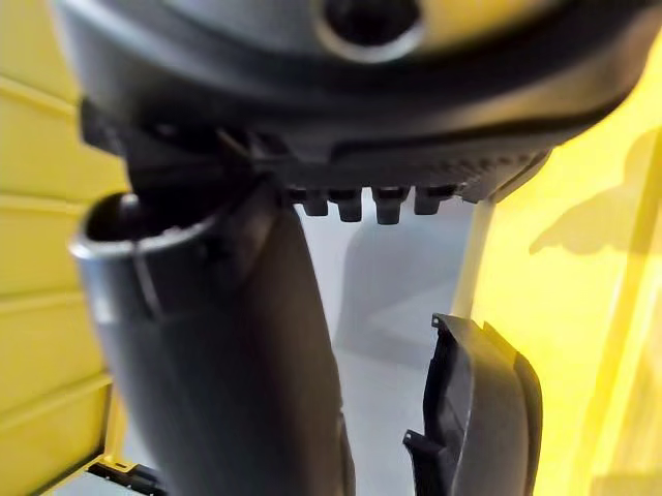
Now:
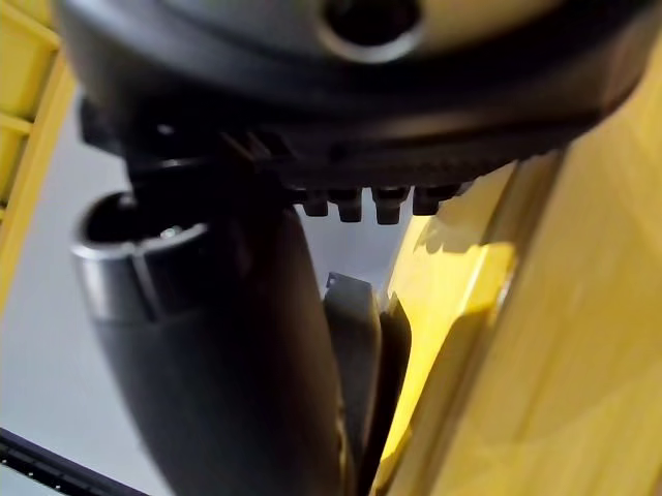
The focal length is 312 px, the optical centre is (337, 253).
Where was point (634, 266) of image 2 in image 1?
out of view
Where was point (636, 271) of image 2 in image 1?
out of view
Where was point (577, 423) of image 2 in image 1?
out of view
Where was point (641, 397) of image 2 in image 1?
out of view
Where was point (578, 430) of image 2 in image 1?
out of view
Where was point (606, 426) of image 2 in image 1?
out of view
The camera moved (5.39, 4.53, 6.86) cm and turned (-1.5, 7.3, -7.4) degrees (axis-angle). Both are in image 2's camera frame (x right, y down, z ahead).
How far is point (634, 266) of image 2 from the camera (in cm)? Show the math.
Match in image 1: out of view, so can't triangulate
Depth ≈ 7.7 cm
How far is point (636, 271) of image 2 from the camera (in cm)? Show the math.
Match in image 1: out of view, so can't triangulate
Depth ≈ 7.7 cm
